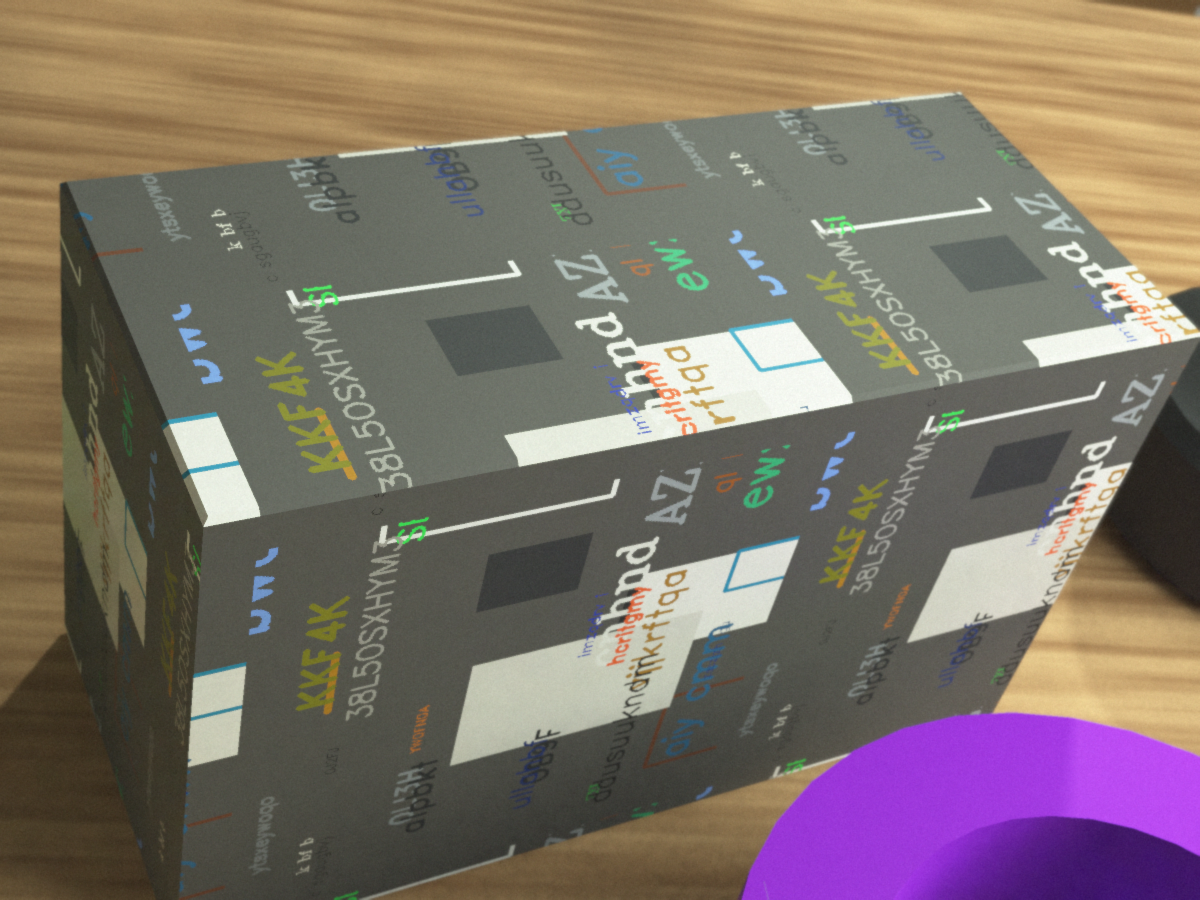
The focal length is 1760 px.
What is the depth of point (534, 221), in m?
0.265
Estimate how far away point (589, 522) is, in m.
0.242
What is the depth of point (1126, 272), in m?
0.288
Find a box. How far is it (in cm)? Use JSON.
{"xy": [570, 473], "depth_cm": 23.3}
